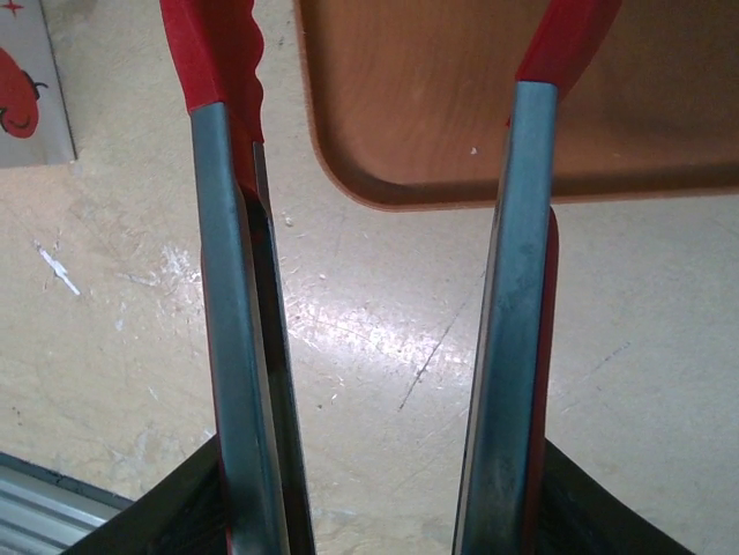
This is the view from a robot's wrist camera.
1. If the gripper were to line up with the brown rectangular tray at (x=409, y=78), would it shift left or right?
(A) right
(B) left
(A)
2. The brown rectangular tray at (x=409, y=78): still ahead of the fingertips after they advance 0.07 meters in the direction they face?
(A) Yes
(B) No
(A)
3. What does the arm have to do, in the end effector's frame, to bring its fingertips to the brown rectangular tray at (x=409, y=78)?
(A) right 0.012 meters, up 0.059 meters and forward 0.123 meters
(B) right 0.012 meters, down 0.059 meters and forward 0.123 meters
(A)
